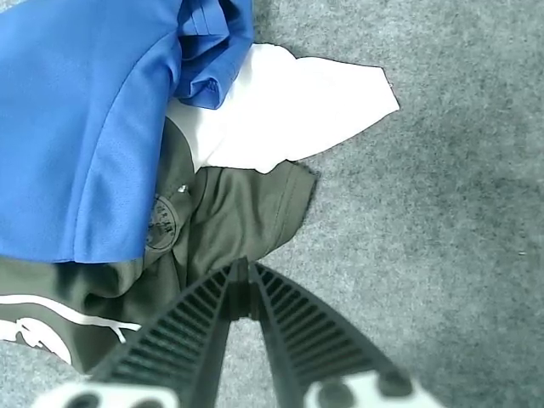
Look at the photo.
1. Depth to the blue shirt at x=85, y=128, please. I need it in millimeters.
Depth: 198 millimeters.
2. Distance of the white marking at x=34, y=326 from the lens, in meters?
It's 0.212 meters away.
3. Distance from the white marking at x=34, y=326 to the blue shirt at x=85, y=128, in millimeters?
Looks like 113 millimeters.
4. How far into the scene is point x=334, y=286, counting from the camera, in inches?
About 10.3 inches from the camera.
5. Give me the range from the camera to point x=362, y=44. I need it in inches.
Approximately 10.3 inches.
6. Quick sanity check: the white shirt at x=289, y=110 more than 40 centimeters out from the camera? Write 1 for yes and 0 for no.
0
